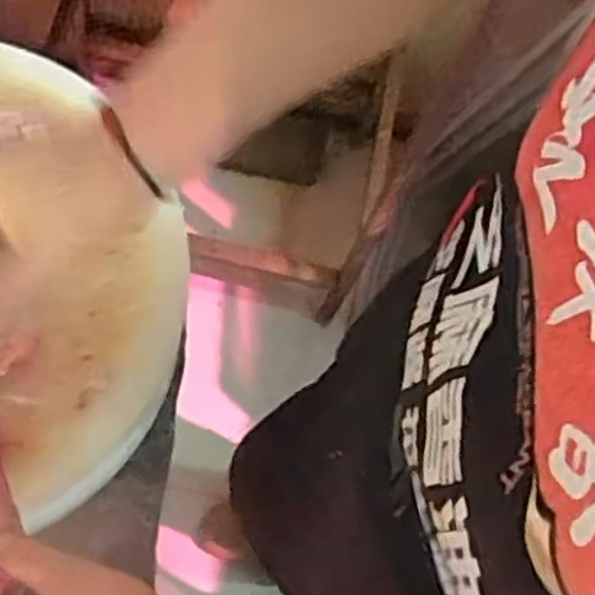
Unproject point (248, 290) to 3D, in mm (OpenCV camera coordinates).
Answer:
(-101, -10, 1586)

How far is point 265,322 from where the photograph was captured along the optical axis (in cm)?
159.6

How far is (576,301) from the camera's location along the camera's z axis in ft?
0.787

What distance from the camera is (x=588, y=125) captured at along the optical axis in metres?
0.247

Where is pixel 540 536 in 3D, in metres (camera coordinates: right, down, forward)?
(0.066, 0.068, 0.240)

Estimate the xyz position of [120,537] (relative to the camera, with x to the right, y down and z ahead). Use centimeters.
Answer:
(-12.9, 17.6, 57.4)

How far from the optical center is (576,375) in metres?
0.234

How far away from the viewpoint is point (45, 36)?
161.4 cm

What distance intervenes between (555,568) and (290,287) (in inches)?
53.27

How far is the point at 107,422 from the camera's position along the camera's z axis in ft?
1.745

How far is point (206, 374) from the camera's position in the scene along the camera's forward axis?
1.507 metres

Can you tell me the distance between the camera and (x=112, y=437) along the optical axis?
0.529m

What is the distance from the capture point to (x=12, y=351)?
1.761 ft
